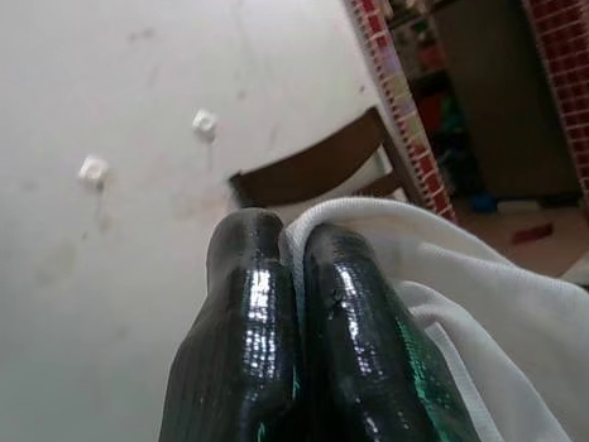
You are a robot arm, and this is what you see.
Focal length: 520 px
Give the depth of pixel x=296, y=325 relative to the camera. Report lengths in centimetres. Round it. Roughly 7 cm.
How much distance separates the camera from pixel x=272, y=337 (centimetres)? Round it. Roughly 6 cm.
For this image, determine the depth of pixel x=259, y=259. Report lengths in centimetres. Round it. Roughly 7 cm.
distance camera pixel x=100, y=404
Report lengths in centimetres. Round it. Roughly 84 cm.
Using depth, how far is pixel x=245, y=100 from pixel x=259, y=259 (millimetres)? Roughly 939 mm.
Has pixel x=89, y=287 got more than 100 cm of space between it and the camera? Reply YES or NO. NO.
